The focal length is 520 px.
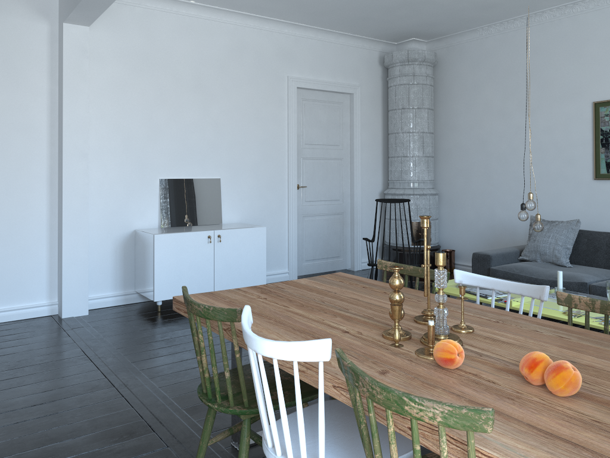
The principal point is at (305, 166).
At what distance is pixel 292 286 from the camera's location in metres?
2.67

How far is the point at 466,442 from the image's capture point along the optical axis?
3.65 feet

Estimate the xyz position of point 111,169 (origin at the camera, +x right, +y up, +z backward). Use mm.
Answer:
(-1901, -26, -5144)

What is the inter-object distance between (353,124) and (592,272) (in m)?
3.33

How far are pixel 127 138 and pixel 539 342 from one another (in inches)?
173

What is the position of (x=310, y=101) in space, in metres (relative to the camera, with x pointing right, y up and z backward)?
(0.07, 0.83, -6.66)

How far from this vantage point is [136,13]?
5.31m

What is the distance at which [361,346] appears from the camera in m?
1.73

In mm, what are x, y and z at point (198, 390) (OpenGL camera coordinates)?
(-416, -872, -2041)

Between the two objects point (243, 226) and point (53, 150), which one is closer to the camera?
point (53, 150)

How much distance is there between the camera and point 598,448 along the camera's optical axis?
109cm

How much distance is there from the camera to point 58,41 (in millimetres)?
4874

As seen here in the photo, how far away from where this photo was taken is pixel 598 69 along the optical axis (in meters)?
5.46

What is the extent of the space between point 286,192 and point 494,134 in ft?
8.71

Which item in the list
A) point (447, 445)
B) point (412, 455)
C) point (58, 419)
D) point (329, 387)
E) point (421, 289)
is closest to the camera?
point (447, 445)

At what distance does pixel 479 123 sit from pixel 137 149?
4139 mm

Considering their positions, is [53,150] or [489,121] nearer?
[53,150]

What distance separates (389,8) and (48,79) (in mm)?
3538

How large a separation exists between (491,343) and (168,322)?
11.2 ft

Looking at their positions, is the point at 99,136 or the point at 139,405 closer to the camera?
the point at 139,405

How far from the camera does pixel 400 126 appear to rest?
6907mm

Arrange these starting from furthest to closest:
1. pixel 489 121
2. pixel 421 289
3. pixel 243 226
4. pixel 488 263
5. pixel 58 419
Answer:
pixel 243 226, pixel 489 121, pixel 421 289, pixel 488 263, pixel 58 419

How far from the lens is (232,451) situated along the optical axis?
7.98ft
